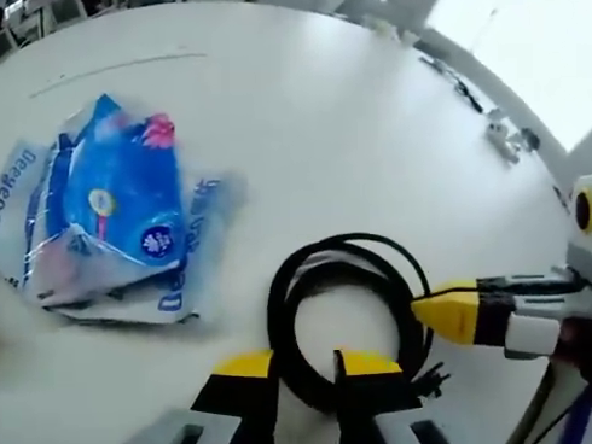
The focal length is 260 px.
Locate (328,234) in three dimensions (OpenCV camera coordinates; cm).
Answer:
(2.2, 0.9, 17.7)

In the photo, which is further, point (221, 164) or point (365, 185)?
point (365, 185)

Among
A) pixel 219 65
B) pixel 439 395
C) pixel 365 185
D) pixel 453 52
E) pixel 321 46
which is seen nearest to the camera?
pixel 439 395

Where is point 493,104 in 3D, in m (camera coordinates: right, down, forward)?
(1.136, -0.715, 1.046)

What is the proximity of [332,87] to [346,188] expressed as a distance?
19.5 centimetres

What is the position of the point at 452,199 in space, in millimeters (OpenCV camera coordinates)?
(180, -29, 258)

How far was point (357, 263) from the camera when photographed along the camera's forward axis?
166 millimetres

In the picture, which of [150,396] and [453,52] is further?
[453,52]

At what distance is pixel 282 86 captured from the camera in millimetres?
283

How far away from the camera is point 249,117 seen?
22.8 cm

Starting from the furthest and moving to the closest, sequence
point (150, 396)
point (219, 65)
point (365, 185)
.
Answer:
point (219, 65) → point (365, 185) → point (150, 396)

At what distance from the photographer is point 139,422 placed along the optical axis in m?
0.08

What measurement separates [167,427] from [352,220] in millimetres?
174

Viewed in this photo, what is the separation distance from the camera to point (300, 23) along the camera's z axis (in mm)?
546

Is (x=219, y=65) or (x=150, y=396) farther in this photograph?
(x=219, y=65)

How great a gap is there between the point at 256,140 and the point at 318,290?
13.5 centimetres

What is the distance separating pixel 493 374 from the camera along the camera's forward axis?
149 mm

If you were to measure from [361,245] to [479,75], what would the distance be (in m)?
2.33

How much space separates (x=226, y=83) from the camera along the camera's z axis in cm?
25.7

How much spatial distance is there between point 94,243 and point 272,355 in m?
0.10

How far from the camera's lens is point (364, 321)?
149mm

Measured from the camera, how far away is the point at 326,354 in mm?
131

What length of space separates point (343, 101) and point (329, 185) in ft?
0.53
